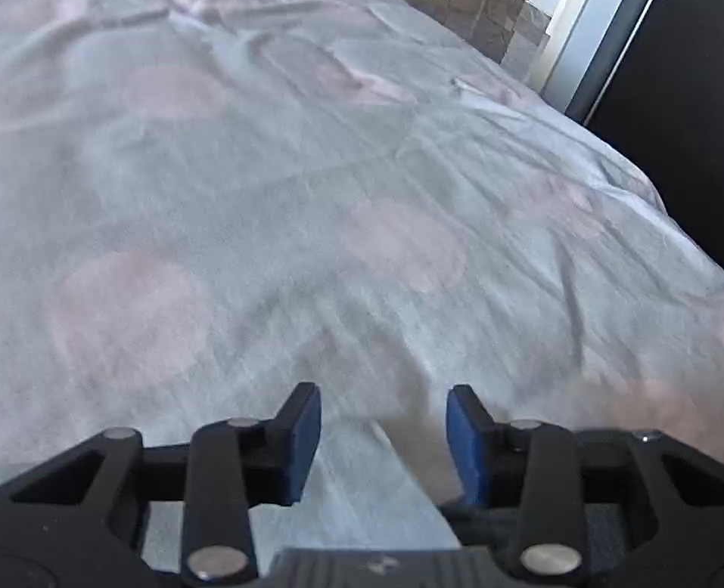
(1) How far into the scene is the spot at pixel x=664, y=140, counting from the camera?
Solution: 51.2 inches
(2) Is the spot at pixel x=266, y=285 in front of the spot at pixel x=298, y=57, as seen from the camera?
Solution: yes
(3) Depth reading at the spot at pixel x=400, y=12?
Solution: 24.0 inches
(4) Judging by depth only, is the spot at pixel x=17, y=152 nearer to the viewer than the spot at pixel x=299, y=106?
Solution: yes
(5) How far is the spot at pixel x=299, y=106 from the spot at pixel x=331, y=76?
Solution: 2.6 inches
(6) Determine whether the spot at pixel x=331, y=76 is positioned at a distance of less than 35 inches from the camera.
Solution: yes
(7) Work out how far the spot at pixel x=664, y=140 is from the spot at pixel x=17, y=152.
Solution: 57.7 inches
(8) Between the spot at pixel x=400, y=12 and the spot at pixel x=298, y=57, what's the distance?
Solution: 9.6 inches
